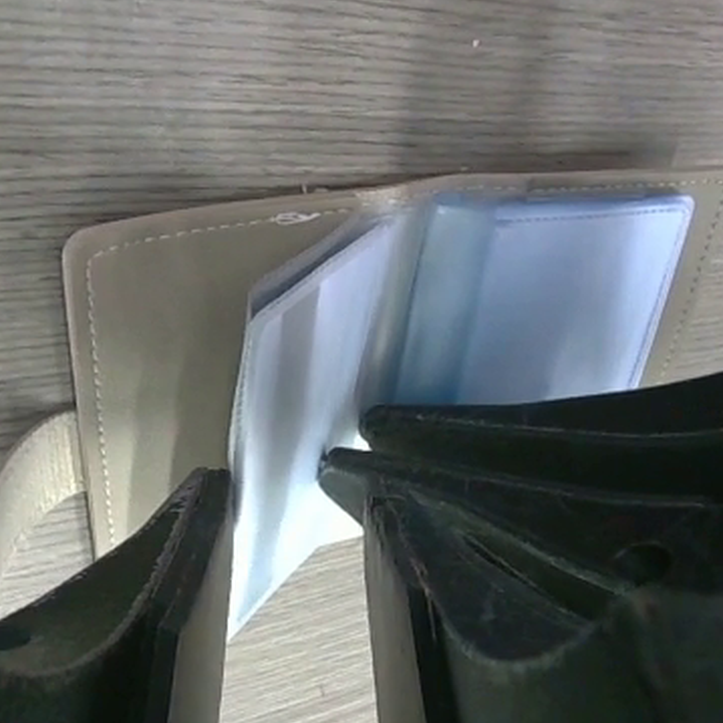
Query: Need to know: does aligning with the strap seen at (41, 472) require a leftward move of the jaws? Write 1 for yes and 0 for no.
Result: 1
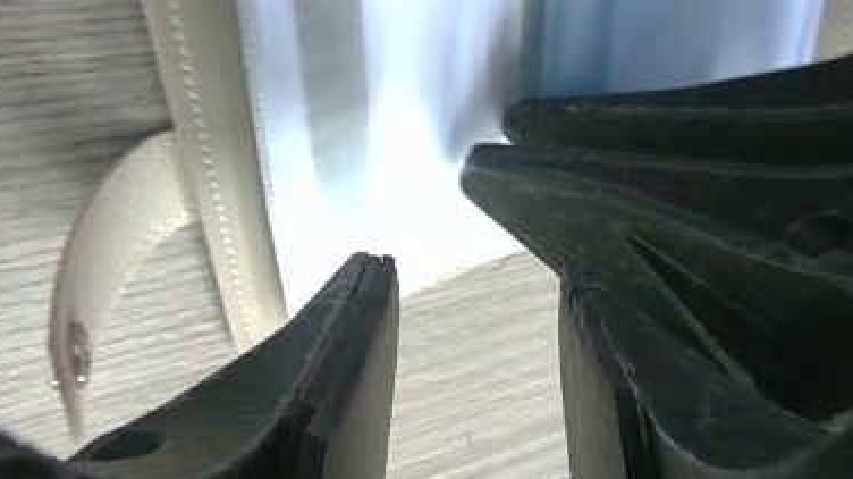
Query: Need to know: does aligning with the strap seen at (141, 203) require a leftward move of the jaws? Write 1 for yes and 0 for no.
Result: 1
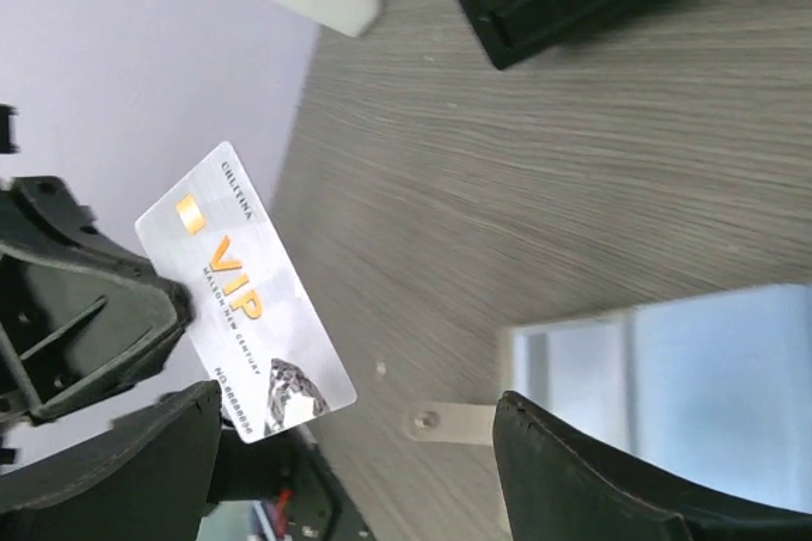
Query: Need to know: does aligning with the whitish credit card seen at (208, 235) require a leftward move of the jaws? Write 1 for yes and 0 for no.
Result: 1
